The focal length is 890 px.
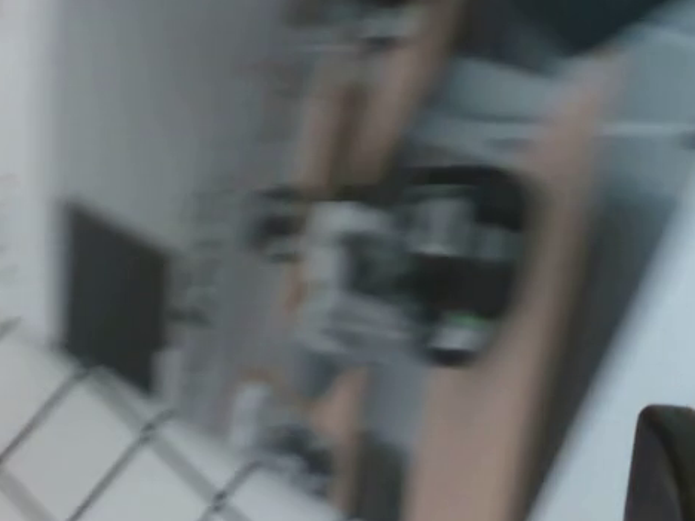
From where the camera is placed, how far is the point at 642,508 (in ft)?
0.358

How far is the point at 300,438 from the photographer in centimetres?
34.1

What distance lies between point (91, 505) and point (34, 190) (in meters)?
0.128

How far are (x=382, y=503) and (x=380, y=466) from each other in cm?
1.4

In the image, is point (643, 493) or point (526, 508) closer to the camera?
point (643, 493)

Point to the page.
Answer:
(383,248)

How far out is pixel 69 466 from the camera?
364 mm

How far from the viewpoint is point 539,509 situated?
316 millimetres

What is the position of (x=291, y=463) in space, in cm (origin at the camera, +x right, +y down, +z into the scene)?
(-2.1, 7.8, 34.4)

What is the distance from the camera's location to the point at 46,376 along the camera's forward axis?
0.378 meters

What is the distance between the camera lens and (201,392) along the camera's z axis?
357 millimetres

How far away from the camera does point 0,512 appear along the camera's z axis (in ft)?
1.194

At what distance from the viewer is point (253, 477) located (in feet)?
1.142

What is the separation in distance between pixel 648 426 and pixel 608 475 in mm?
222

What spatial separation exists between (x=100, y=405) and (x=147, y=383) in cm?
2.3

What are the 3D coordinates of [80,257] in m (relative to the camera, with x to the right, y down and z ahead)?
(-0.107, -0.001, 0.363)
